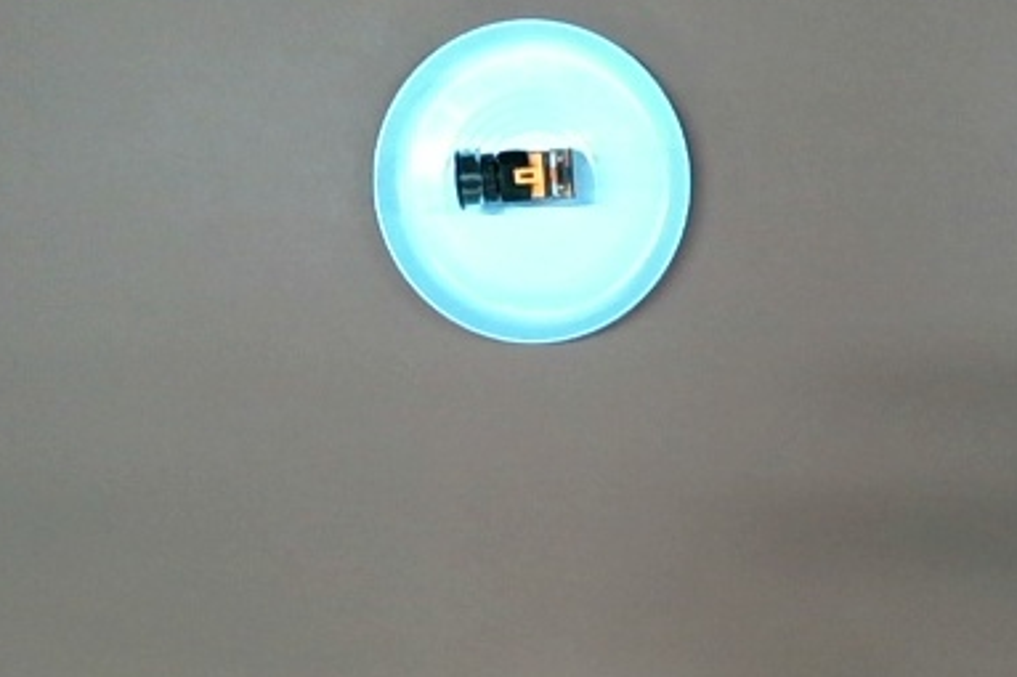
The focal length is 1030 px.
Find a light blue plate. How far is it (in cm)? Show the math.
Location: (524, 272)
Edge pixels: (532, 22), (532, 341)
Size in pixels = 341 − 22 = 319 px
Real size ≈ 18.3 cm
Depth = focal length × real size ÷ size in pixels = 1030 × 18.3 ÷ 319 = 59.1 cm
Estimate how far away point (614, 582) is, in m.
0.652
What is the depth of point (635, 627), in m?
0.656
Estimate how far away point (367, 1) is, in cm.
60.1
